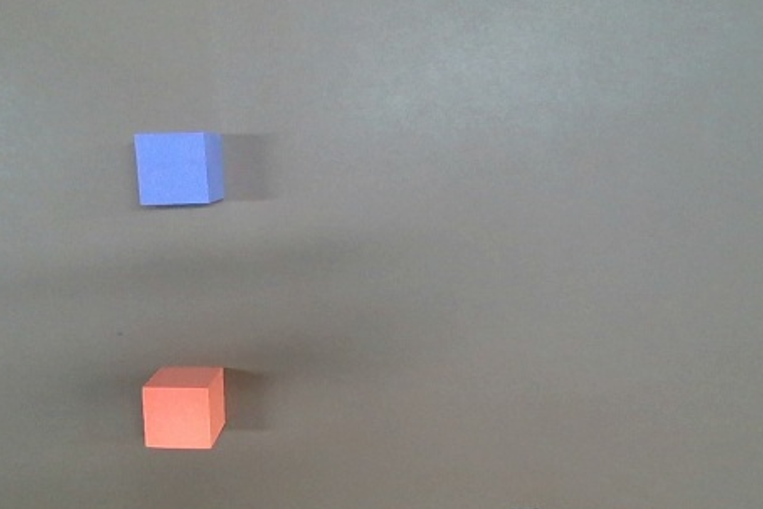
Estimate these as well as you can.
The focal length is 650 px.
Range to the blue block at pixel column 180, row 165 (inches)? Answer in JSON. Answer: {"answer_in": 21.5}
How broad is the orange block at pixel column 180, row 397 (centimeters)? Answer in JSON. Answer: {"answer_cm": 7.4}
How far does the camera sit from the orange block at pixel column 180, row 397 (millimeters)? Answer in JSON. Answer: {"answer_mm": 600}
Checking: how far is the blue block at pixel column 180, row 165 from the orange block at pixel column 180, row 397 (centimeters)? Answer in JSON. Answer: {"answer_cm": 21.2}
